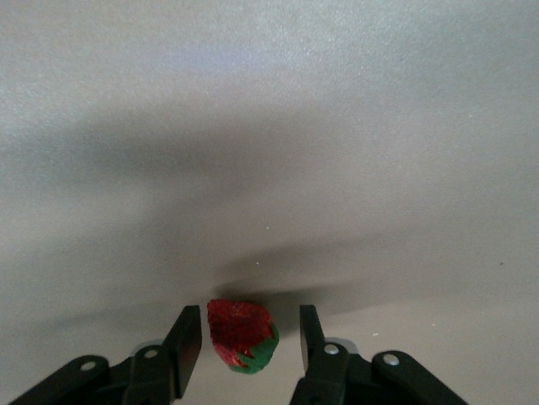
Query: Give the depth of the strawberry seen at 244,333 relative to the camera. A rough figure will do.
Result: Around 0.15 metres.
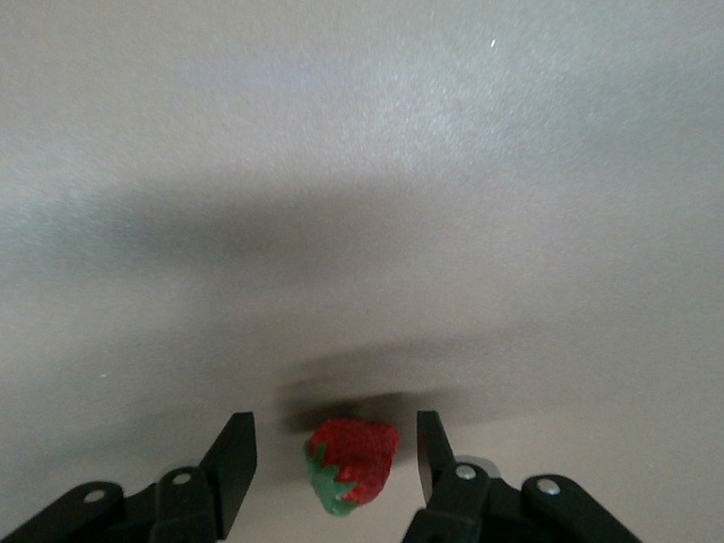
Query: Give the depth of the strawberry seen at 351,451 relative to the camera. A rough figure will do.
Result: Around 0.15 metres.
